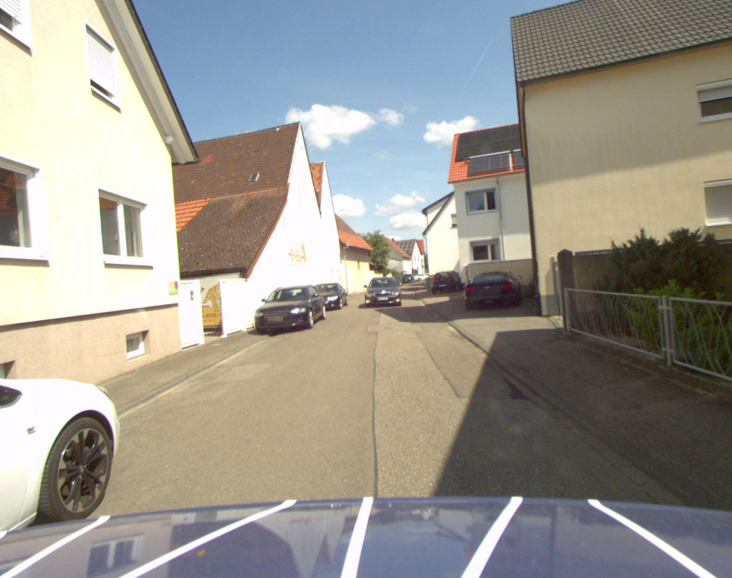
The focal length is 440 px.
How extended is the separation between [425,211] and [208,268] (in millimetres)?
27943

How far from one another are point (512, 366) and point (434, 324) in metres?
6.75

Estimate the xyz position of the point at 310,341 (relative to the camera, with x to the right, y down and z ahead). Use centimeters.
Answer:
(-151, 143, 1201)

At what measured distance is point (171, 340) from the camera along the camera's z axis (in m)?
10.6

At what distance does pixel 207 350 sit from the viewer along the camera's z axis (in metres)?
11.8

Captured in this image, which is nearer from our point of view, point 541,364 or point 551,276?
point 541,364

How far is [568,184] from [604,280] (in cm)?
472

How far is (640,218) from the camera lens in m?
11.3

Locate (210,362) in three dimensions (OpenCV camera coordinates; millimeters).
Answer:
(-3517, 1647, 10040)

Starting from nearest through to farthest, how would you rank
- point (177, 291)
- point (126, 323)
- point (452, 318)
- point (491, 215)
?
point (126, 323), point (177, 291), point (452, 318), point (491, 215)

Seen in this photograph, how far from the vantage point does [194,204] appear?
74.6ft

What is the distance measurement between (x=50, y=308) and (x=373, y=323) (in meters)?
9.91

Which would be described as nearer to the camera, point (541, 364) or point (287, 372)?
point (541, 364)

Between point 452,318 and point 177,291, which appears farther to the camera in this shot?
point 452,318

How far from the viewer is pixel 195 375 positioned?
8.79 meters

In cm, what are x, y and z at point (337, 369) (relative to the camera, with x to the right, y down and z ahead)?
(-51, 145, 795)

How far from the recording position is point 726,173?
1060 cm

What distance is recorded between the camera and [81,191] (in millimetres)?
7547

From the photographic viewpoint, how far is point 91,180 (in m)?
7.80

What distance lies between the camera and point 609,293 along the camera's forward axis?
780cm

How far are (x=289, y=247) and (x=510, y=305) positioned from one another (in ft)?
33.9

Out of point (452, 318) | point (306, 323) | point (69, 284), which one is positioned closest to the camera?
point (69, 284)

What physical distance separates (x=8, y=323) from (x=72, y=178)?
8.83ft
